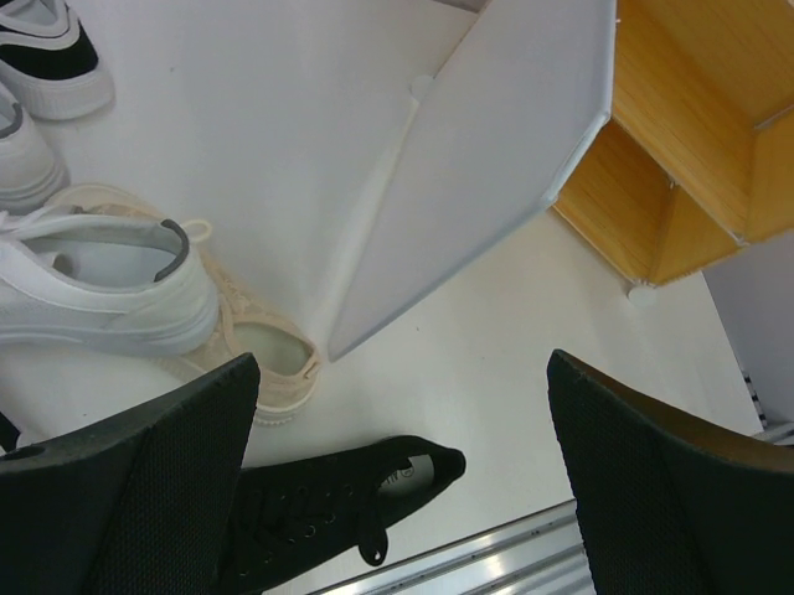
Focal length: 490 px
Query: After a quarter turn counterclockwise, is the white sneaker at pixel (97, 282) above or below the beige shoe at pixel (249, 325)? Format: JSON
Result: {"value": "below"}
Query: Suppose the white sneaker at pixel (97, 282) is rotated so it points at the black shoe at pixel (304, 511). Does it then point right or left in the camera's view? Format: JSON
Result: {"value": "right"}
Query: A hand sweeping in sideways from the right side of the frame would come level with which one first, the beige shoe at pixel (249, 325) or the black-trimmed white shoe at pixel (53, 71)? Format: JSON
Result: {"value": "the beige shoe"}
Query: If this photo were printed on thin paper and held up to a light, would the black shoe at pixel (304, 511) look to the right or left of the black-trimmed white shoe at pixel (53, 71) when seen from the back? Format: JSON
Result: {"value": "left"}
